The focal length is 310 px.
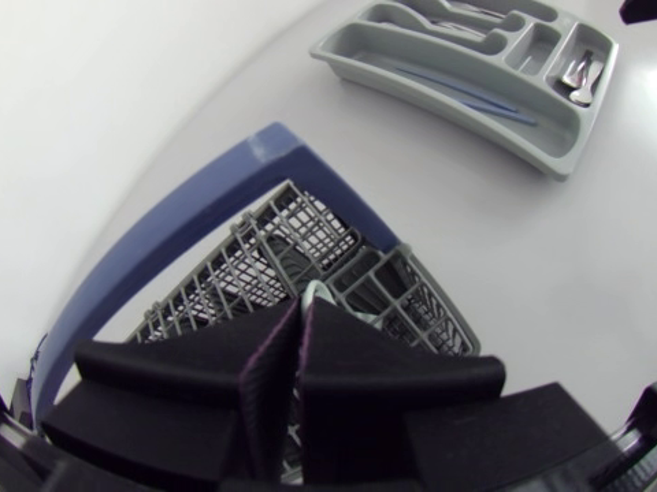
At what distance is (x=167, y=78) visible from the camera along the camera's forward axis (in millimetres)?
471

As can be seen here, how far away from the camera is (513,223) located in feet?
0.779

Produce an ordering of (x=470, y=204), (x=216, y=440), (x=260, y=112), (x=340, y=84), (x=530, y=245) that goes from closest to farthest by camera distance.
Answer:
(x=216, y=440) < (x=530, y=245) < (x=470, y=204) < (x=340, y=84) < (x=260, y=112)

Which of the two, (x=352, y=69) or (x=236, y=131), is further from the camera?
(x=236, y=131)

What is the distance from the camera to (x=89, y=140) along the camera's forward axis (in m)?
0.431

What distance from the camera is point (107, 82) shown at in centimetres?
39.5

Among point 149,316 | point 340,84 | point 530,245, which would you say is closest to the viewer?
point 149,316

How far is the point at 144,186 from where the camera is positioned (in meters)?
0.523

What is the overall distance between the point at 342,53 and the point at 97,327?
44.7cm

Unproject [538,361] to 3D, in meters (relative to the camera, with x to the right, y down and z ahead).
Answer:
(0.163, 0.093, 0.190)

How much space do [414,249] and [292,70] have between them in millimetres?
383

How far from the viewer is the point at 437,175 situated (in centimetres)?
28.5

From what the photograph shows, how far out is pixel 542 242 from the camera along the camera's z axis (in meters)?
0.220

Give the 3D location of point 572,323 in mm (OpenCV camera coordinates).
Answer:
(195, 66, 187)

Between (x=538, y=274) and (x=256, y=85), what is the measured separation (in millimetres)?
514

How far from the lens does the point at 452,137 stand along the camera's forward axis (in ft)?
0.962

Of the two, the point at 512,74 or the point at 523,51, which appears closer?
the point at 512,74

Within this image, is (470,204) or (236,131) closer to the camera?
(470,204)

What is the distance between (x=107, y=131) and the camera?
1.472 ft

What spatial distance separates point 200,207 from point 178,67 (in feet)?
1.879

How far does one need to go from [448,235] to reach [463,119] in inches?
4.54

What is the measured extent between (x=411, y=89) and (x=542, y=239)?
0.194 m

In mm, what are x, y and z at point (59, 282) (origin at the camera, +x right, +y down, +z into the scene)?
(-625, 100, 521)
